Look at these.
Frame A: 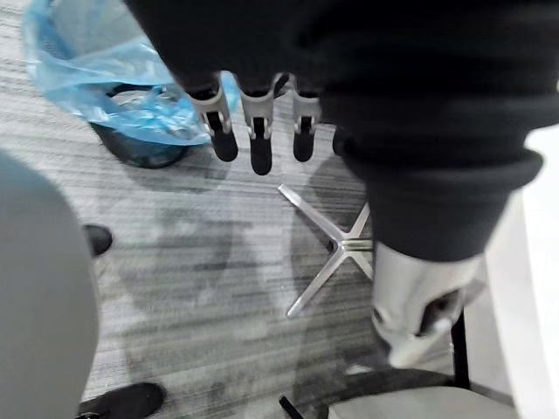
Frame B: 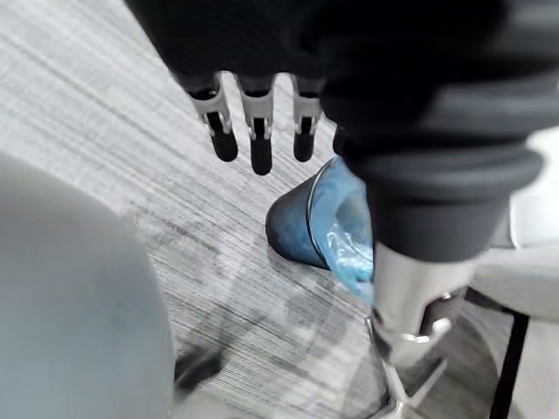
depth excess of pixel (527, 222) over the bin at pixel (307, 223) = 69mm
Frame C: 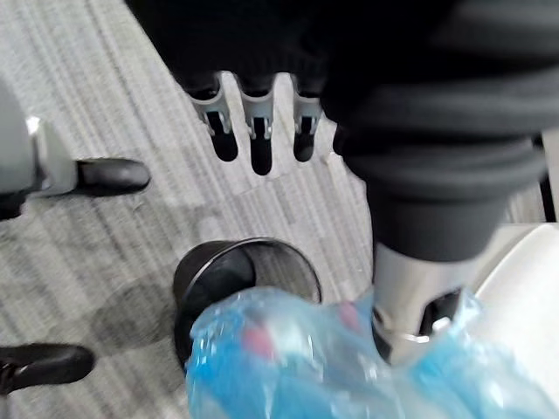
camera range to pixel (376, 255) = 66mm
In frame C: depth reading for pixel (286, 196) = 655mm
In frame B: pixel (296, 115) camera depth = 149mm
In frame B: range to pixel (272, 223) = 597mm
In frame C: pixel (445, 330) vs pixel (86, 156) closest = pixel (445, 330)
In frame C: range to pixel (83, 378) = 462mm
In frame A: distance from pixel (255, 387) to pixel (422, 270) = 674mm
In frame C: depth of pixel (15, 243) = 425mm
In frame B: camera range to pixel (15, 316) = 104mm
